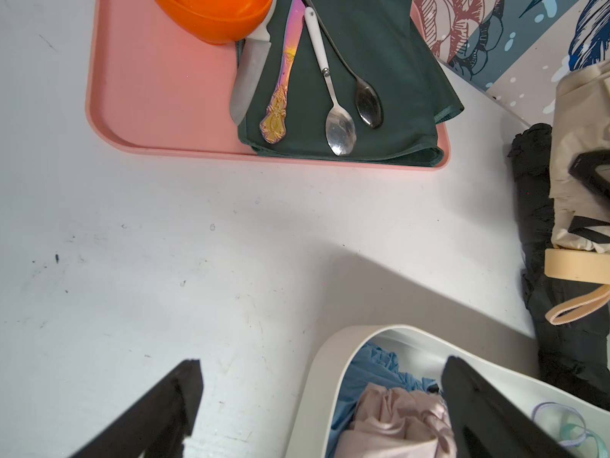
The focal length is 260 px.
The green cloth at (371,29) sits 37 cm from the gripper's fingertips.
